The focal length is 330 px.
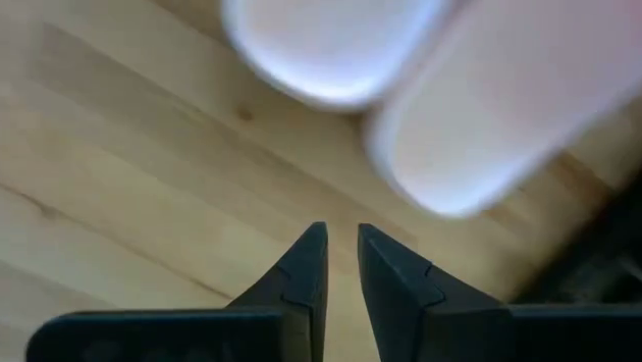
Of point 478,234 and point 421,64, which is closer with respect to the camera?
point 421,64

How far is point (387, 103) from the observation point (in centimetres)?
16.3

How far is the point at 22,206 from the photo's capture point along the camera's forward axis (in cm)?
16.9

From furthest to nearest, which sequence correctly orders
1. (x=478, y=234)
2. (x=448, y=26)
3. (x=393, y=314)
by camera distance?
(x=478, y=234) > (x=448, y=26) > (x=393, y=314)

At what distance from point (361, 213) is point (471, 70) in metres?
0.091

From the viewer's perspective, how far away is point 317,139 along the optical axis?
0.555 feet

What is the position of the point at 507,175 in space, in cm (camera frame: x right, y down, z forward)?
(10.0, -0.3, 17.7)

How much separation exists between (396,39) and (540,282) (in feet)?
0.577

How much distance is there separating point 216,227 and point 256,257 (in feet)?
0.094

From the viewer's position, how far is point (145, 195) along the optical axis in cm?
17.2

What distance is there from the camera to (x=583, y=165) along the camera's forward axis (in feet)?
0.615

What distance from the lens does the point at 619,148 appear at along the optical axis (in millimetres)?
185

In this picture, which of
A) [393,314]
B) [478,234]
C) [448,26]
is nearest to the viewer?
[393,314]

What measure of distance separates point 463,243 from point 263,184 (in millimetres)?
124

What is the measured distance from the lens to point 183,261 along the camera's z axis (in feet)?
0.618

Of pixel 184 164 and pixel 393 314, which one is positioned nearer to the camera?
pixel 393 314

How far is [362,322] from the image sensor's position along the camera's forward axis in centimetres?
21.5

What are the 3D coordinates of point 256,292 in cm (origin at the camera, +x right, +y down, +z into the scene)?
(-1.2, 2.1, 6.3)

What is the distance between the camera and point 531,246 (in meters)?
0.204

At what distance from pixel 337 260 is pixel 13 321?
0.637ft

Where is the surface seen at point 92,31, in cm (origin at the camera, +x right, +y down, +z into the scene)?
(-10.0, -6.6, 14.3)

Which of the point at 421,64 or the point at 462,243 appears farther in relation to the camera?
the point at 462,243

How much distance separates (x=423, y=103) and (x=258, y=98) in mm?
79
